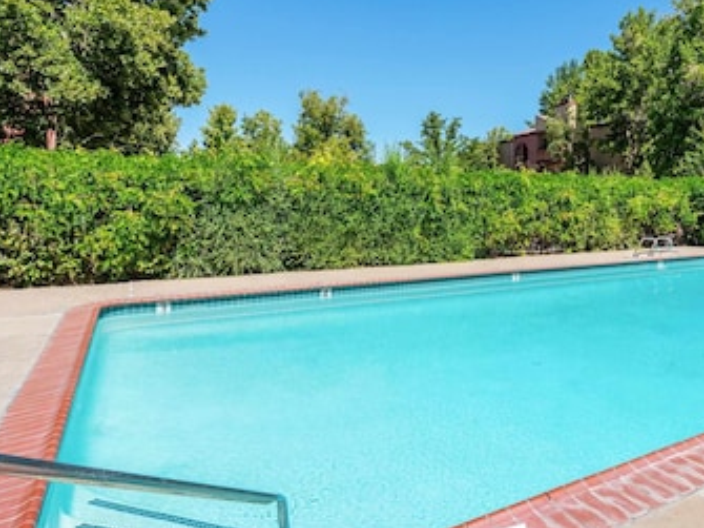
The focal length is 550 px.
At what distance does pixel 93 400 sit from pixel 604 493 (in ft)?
16.3

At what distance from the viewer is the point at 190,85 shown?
2031cm

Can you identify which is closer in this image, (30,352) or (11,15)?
(30,352)

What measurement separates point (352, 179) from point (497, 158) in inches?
1251

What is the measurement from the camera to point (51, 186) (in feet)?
33.5

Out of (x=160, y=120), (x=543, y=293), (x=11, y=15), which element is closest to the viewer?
(x=543, y=293)

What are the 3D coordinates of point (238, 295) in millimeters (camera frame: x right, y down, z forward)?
(-1660, 437, 9520)

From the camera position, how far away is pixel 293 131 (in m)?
33.1

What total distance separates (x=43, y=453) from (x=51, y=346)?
2902 mm

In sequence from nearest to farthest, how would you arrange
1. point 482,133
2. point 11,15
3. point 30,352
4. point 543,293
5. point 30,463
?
point 30,463
point 30,352
point 543,293
point 11,15
point 482,133

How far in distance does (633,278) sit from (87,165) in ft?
36.1

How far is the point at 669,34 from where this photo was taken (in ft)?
84.8

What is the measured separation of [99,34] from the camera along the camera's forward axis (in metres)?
16.6

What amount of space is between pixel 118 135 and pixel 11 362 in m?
16.6

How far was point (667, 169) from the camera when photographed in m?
25.9

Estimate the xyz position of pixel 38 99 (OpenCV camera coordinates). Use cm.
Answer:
(-821, -463, 1705)

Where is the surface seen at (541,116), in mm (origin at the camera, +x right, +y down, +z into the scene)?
(15313, -11953, 41423)

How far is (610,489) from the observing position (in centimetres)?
271

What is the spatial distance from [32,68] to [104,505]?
1490cm

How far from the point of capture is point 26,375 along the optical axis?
5.50 m

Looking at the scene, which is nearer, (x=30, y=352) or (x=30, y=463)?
(x=30, y=463)

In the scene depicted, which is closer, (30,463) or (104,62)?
(30,463)

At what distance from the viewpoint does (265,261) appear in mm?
11640
